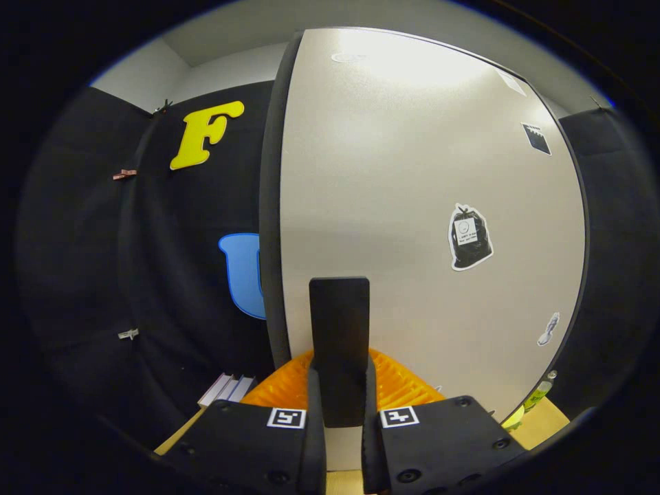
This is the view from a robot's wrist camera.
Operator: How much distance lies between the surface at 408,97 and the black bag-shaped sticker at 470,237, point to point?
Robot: 144 millimetres
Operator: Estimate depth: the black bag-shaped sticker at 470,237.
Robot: 146 millimetres
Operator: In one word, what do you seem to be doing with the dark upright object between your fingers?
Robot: Gripping
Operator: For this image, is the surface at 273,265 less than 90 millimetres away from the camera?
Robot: no
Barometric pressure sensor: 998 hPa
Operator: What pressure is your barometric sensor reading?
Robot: 998 hPa
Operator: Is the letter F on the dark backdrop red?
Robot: No, the F is yellow.
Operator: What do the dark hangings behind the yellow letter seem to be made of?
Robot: They seem to be made of black fabric.
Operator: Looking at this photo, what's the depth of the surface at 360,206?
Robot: 146 millimetres
